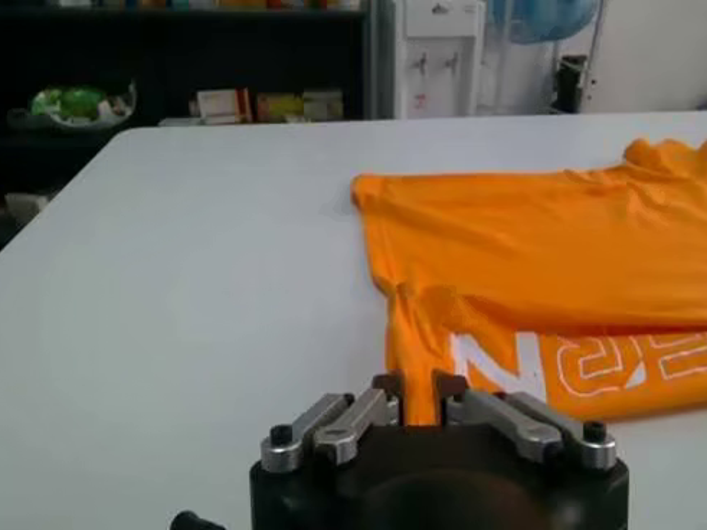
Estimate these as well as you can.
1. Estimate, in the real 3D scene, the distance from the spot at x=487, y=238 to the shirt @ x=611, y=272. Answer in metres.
0.10m
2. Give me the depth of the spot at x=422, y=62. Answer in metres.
1.52m
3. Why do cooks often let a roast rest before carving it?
Resting helps the meat keep more of its juices when it is cut.
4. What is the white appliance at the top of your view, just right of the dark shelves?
It is a water dispenser with two taps.
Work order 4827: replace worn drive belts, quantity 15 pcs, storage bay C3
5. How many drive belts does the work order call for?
It calls for 15 pcs.
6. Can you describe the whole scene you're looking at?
A folded orange garment with white lettering lies on a pale table, with a black and silver gripper at the bottom of the view holding or touching its near edge. Behind the table are dark shelves with assorted boxes and packages, and a white water dispenser with a blue bottle beside it.
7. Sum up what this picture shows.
A robot gripper is at the edge of an orange garment on a white table, with shelves and a water dispenser in the background.
